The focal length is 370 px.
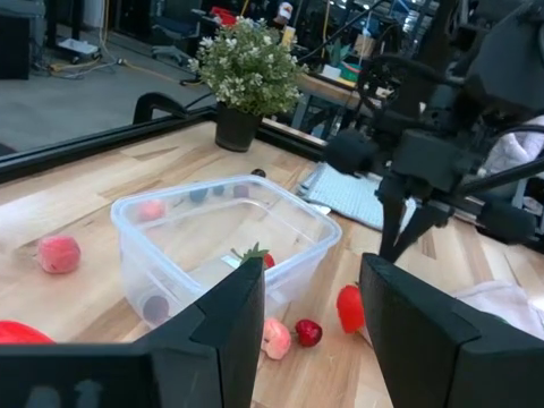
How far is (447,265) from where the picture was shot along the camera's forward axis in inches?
20.58

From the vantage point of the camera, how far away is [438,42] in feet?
1.805

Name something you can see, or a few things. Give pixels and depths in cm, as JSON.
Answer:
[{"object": "tupperware", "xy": [222, 244], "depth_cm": 39.5}]

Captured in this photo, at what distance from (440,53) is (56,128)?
257.8 cm

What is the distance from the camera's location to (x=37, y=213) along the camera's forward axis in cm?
35.7

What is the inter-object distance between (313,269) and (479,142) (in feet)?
0.576

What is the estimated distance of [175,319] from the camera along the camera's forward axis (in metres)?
0.068

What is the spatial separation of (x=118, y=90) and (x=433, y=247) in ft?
12.106

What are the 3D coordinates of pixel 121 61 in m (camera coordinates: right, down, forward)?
(-1.806, -1.710, 4.426)

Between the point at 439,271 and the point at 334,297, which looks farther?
the point at 439,271

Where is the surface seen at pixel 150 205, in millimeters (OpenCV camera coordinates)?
(-93, 1, 282)

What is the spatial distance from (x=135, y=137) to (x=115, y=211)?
355 millimetres

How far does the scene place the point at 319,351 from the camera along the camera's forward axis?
30.8 cm

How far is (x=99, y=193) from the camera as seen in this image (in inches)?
16.52

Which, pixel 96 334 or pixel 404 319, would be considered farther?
pixel 96 334

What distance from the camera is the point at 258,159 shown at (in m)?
0.675

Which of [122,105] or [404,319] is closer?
[404,319]

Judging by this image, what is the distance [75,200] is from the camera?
39.4 centimetres
